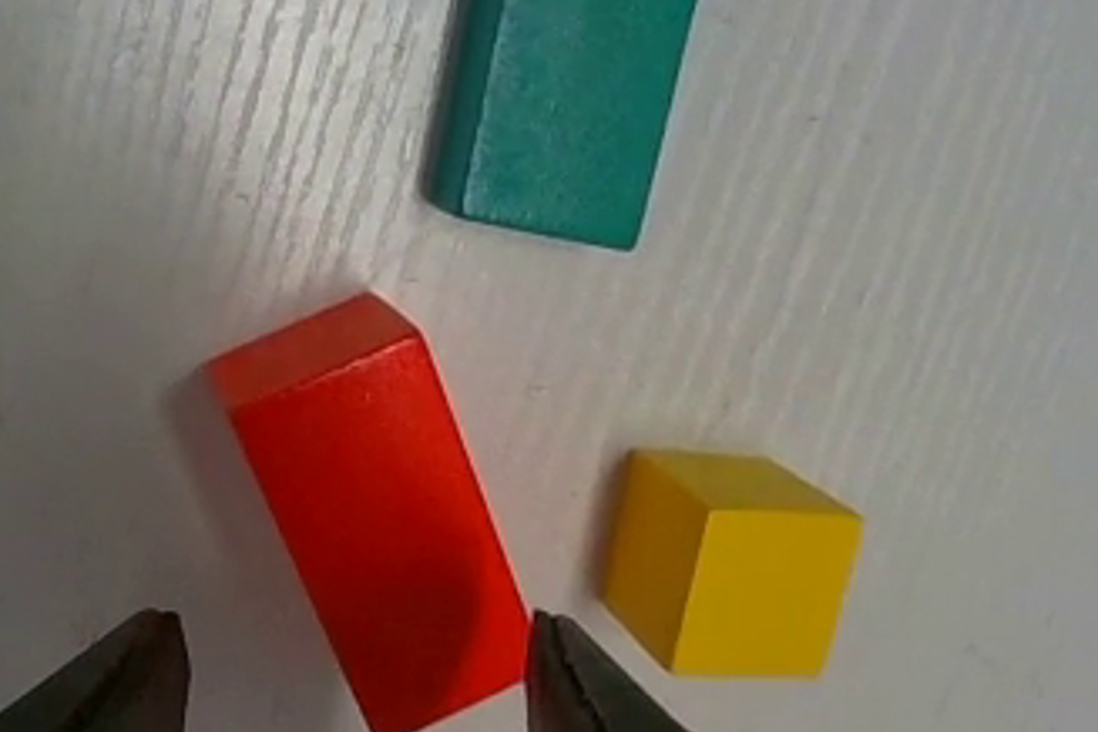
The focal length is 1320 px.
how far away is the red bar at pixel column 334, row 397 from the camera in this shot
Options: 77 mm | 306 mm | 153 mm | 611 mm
153 mm
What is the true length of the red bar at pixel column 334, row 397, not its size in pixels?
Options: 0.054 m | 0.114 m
0.054 m
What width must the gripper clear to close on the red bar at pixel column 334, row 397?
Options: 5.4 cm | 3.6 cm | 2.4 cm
2.4 cm
